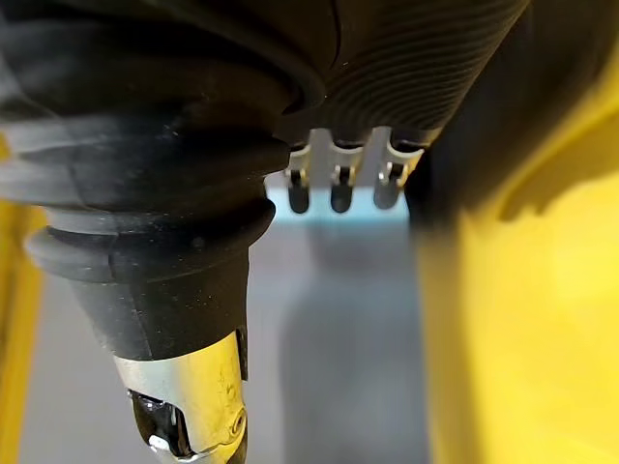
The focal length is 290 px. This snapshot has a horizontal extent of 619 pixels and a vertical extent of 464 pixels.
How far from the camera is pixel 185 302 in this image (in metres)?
0.067

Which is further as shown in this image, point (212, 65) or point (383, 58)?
point (383, 58)

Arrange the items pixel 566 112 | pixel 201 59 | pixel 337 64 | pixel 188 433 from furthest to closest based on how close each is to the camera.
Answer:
pixel 566 112, pixel 188 433, pixel 337 64, pixel 201 59

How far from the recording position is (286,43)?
0.047 m

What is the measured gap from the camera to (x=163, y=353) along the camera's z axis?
2.85 inches

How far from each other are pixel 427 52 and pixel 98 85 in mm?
61

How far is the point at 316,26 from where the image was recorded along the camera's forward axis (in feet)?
0.164

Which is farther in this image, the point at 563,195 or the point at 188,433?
the point at 563,195

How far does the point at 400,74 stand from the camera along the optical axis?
0.223ft

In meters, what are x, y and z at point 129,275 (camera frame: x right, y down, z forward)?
(-0.034, 0.006, 0.057)

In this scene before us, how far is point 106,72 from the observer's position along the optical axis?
3.8 cm

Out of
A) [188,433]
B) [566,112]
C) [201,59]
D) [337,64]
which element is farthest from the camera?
[566,112]

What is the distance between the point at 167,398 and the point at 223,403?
17mm

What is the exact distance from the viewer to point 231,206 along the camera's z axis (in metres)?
0.063

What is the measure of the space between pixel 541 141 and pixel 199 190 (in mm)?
185

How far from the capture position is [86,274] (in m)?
0.056

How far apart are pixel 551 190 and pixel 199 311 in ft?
0.644

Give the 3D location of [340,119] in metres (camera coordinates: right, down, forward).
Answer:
(0.012, -0.038, 0.091)

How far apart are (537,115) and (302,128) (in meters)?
0.134

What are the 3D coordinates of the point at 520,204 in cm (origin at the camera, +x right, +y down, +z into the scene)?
(13.5, -2.4, 18.2)

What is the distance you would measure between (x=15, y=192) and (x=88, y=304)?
1.08 inches

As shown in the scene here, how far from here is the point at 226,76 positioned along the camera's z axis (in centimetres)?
4.6

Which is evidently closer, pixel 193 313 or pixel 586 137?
pixel 193 313
